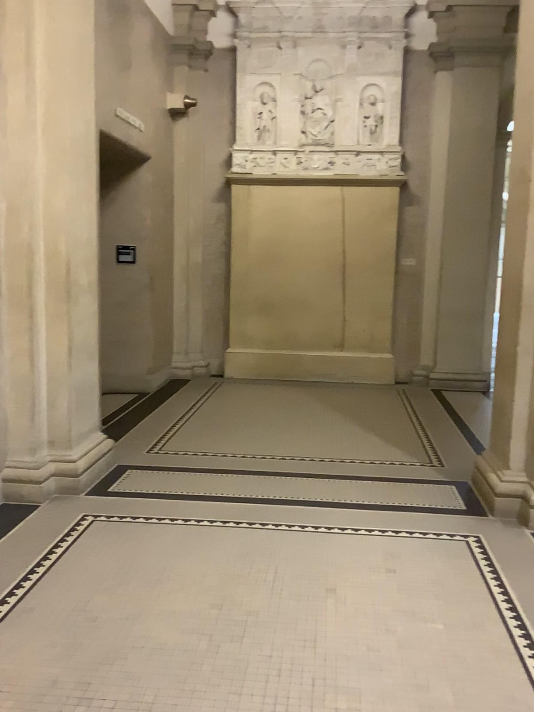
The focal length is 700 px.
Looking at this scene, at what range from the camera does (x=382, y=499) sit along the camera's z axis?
4.73 metres

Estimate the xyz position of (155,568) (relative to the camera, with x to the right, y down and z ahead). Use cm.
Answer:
(-57, 108, 360)

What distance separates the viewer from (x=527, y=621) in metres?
3.14

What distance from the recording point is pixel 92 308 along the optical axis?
4847 mm

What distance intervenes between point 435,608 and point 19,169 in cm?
347

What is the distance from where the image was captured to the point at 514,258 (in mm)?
4325

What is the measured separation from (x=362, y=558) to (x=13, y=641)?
1786 millimetres

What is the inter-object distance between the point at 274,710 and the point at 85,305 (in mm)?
3054

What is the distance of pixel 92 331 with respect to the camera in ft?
16.0

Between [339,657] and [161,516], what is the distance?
1757 mm

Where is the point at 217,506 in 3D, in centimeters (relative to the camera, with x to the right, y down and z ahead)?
(-31, 96, 450)

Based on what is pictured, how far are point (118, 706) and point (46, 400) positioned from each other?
2590mm

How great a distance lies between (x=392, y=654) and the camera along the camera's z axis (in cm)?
288

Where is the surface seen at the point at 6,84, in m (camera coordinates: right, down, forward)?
(-1.56, -1.63, 4.21)

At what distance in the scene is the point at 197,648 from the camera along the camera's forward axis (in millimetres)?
2905

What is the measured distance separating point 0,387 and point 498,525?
10.7ft

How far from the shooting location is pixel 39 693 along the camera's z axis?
102 inches

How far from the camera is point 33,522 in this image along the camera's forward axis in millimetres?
4145
